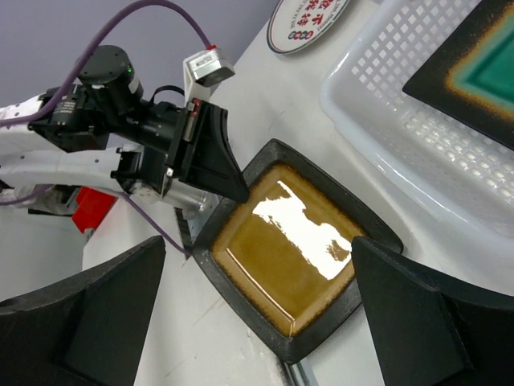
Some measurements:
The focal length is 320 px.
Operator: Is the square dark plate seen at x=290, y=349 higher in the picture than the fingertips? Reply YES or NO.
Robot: NO.
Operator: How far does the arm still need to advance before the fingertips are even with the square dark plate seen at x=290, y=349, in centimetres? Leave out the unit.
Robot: 2.2
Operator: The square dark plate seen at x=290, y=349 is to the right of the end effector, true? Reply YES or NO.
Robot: YES.
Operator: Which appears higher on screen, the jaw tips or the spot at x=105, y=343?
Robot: The jaw tips.
